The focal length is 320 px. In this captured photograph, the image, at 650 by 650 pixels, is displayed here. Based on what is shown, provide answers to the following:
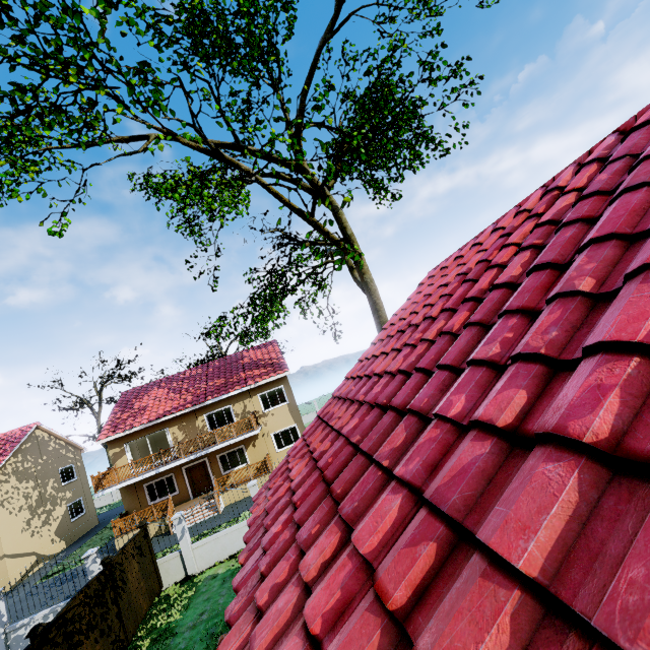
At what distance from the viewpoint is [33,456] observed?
25.1m

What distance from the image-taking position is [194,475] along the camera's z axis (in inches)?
893

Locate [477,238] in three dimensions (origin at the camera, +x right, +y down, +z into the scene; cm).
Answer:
(285, -162, 607)

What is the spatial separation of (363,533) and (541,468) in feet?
4.03

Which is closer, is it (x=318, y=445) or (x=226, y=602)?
(x=318, y=445)

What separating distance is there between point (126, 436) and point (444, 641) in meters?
26.5

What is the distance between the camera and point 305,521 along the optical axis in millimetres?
3275

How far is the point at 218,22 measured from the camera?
14.2m

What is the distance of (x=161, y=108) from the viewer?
8.08 m

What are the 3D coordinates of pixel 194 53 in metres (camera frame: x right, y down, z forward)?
(-6.56, -13.65, 16.33)

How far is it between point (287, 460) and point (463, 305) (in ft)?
15.3

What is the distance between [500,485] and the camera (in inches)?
60.1

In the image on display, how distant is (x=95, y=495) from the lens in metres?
19.0

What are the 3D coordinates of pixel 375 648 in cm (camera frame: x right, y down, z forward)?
(22, 141, 142)

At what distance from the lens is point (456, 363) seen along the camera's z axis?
2754 mm

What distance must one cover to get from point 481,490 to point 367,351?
18.2 feet

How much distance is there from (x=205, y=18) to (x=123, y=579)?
2434 centimetres

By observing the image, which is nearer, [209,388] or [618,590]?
[618,590]

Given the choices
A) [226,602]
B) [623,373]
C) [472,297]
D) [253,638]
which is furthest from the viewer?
[226,602]

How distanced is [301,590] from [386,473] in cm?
100

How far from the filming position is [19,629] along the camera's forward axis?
11.9 m

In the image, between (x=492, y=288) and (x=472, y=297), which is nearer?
(x=492, y=288)

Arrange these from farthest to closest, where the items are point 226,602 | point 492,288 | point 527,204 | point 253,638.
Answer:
1. point 226,602
2. point 527,204
3. point 492,288
4. point 253,638
